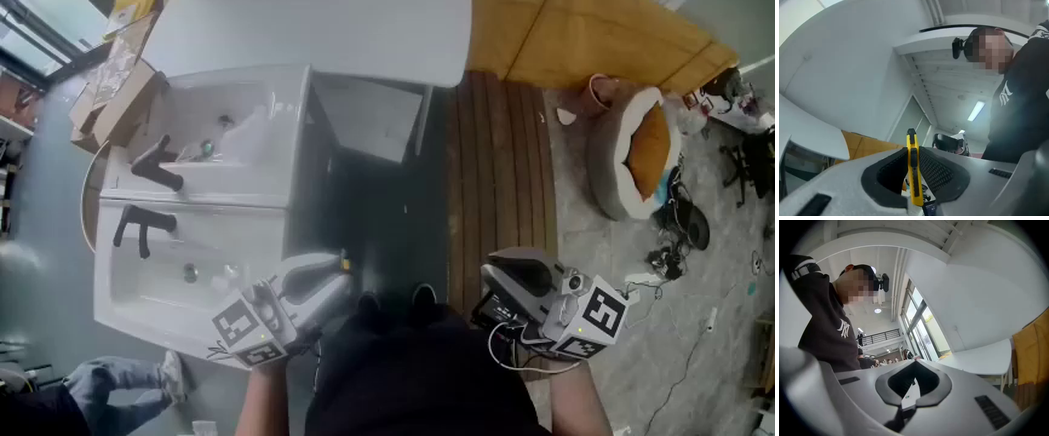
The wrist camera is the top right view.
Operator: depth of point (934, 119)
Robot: Point (934, 119) lies at roughly 4.87 m from the camera.
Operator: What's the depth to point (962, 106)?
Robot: In this image, the depth of point (962, 106) is roughly 2.57 m.
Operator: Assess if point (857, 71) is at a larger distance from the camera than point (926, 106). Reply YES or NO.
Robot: NO
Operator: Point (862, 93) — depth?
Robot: The scene depth at point (862, 93) is 1.12 m.
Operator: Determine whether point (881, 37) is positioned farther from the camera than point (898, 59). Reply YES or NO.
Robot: NO
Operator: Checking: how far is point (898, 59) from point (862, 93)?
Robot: The straight-line distance between point (898, 59) and point (862, 93) is 1.01 m.
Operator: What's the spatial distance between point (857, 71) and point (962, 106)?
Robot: The distance from point (857, 71) to point (962, 106) is 2.99 m.
